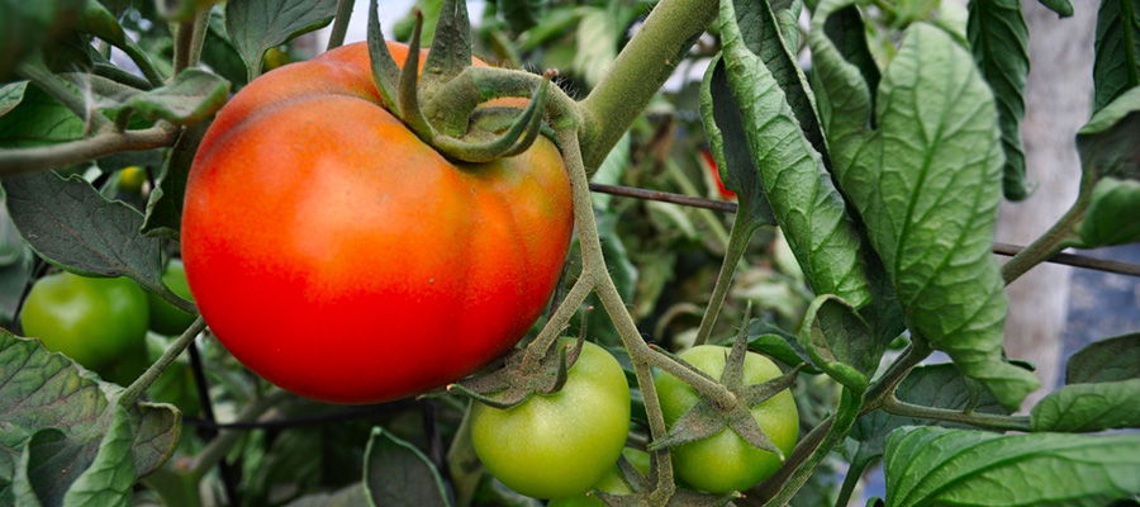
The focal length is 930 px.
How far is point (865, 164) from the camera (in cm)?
22.4
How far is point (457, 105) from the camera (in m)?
0.232
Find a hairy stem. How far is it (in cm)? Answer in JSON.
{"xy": [955, 416], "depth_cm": 26.3}
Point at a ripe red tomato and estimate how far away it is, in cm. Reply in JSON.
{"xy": [364, 237], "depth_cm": 20.7}
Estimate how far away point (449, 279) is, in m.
0.220
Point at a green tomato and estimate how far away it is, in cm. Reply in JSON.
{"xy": [727, 445], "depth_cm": 24.6}
